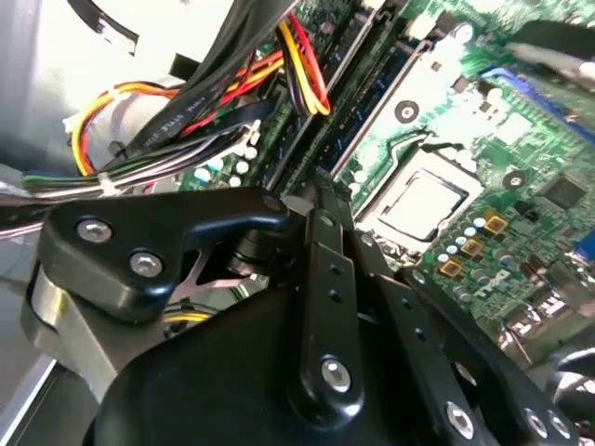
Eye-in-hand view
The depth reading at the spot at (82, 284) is 6.7 cm.
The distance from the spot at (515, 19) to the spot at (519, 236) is 12.0 cm.
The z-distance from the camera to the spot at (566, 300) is 22.3 cm.
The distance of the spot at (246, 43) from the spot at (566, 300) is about 23.9 cm.
